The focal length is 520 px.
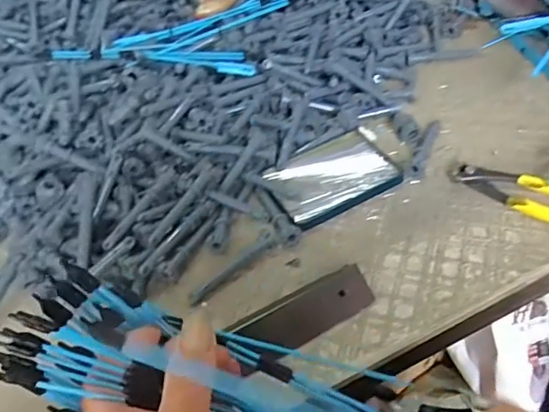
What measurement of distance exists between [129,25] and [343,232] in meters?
0.49

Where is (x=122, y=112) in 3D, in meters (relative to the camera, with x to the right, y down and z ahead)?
(-0.161, -0.100, 0.577)

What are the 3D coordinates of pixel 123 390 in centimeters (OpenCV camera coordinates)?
(-7.7, 9.5, 27.4)

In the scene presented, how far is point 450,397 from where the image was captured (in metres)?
0.91

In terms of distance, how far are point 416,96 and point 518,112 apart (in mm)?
119

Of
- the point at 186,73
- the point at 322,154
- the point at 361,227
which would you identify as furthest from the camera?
the point at 186,73

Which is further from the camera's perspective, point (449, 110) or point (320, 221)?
point (449, 110)

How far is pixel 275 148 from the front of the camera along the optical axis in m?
0.56

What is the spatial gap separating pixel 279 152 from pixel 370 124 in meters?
0.12

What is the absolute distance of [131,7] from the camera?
2.614 feet

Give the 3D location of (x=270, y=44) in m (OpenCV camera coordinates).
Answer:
(-0.004, -0.206, 0.673)

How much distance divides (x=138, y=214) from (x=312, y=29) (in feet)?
1.20

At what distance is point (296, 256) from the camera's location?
0.48 m

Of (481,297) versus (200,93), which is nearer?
(481,297)

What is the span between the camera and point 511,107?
1.908ft

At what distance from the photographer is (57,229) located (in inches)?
20.02

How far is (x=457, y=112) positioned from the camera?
1.941 ft

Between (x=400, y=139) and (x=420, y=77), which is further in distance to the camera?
(x=420, y=77)

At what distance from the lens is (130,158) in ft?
1.78

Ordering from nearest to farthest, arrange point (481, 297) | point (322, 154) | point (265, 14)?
point (481, 297) → point (322, 154) → point (265, 14)

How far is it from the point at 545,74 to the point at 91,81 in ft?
1.81

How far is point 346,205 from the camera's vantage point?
517mm

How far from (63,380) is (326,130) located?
0.41 m
